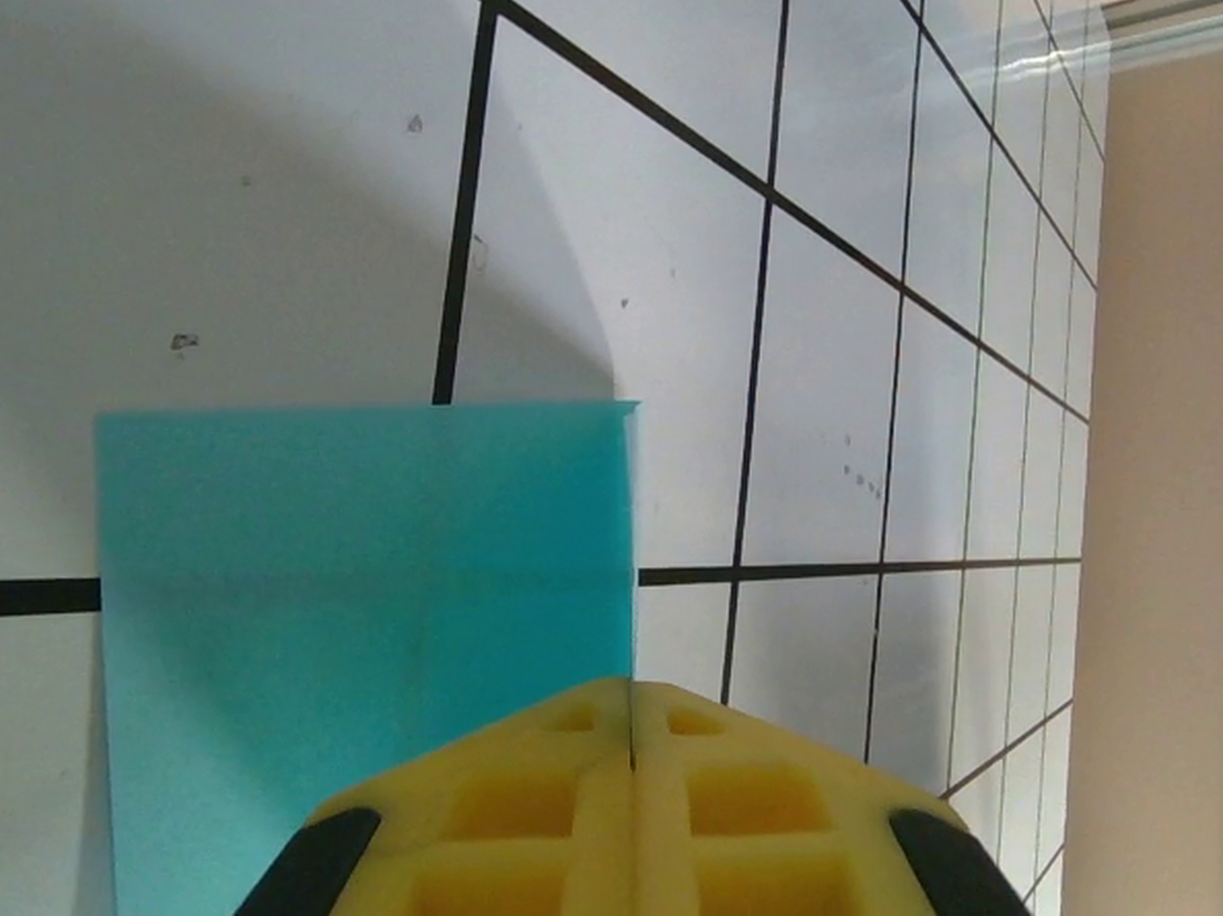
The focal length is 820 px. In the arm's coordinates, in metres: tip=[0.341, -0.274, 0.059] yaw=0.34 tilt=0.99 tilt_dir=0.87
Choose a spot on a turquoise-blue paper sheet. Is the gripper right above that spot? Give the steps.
Turquoise-blue paper sheet: pixel (346, 587)
Where the gripper would land: (376, 651)
Gap right in the image ≈ -0.005 m
Gap up in the image ≈ 0.011 m
Image right, in the arm's axes = (cos(yaw), sin(yaw)) = (cos(0.34), sin(0.34)) = (0.943, 0.333)
Image up, in the arm's axes = (-sin(yaw), cos(yaw)) = (-0.333, 0.943)
Move = gap right · image right + gap up · image up = -0.005 · (0.943, 0.333) + 0.011 · (-0.333, 0.943) = (-0.008, 0.009) m
Target = tip + move = (0.341, -0.274) + (-0.008, 0.009) = (0.333, -0.265) m
Length of the move = √((-0.008)² + 0.009²) = 0.012 m
Lined up (within 0.02 m)? 0.012 < 0.02, so yes
